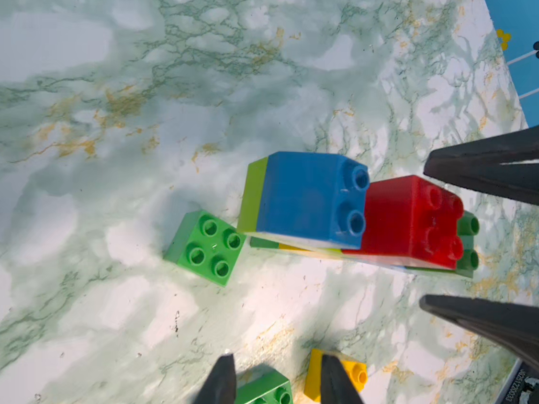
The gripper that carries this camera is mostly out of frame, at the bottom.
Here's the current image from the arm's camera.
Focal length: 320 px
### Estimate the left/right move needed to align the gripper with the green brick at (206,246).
0.036 metres to the left

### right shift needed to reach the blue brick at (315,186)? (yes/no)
yes

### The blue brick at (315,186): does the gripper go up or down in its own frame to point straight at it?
up

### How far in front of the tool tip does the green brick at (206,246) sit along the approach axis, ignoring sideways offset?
about 0.087 metres

